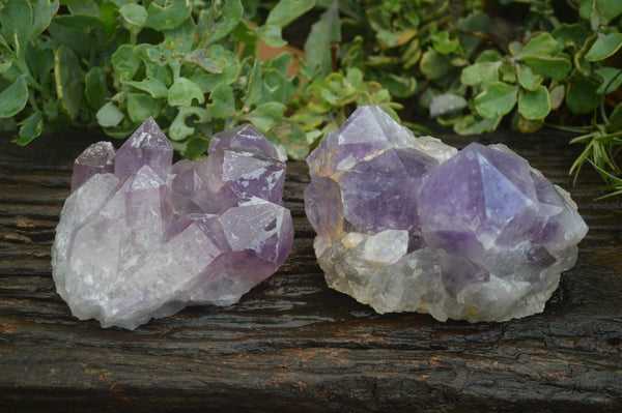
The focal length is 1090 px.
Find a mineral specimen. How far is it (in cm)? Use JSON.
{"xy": [435, 224], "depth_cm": 47.5}
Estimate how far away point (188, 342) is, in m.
0.48
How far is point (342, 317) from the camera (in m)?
0.50
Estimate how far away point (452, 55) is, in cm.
69.1
